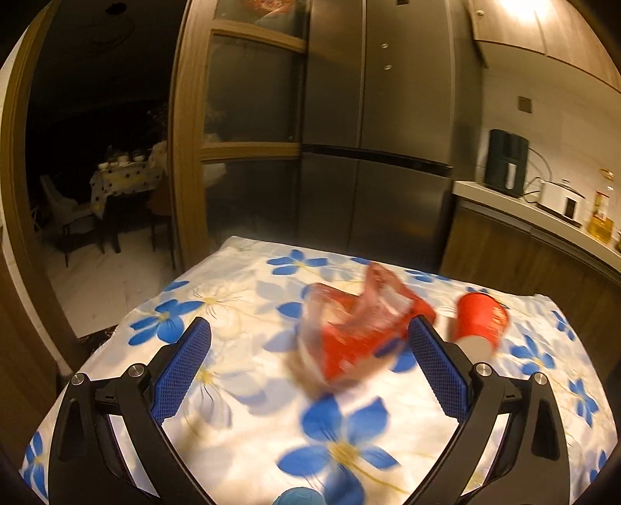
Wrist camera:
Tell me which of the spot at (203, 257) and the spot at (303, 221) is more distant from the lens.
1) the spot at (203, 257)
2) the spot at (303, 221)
2
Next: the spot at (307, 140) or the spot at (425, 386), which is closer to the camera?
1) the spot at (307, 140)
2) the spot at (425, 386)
2
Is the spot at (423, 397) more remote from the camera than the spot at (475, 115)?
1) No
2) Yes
1
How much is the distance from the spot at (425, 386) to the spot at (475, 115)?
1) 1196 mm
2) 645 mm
1
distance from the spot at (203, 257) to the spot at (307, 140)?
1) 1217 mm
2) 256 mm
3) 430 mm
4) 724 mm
4
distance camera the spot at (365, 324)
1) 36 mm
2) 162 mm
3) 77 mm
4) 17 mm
2
